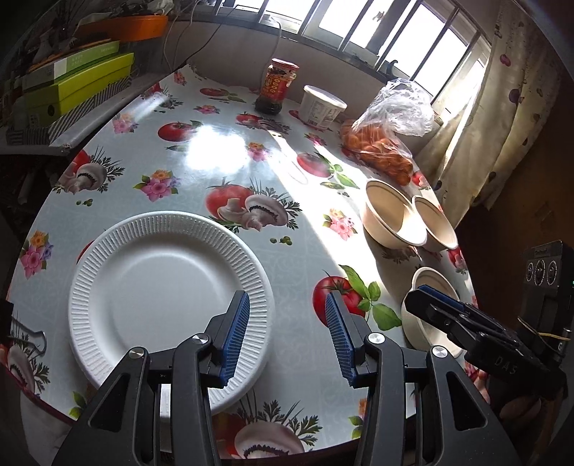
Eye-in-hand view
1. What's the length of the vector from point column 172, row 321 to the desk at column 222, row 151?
About 25.7 centimetres
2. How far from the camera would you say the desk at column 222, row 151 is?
About 30.9 centimetres
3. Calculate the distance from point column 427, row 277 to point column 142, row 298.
About 33.4 centimetres
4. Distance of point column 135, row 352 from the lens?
About 6.4 centimetres
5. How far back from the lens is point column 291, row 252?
About 24.4 centimetres
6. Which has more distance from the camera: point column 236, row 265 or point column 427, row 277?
Point column 427, row 277
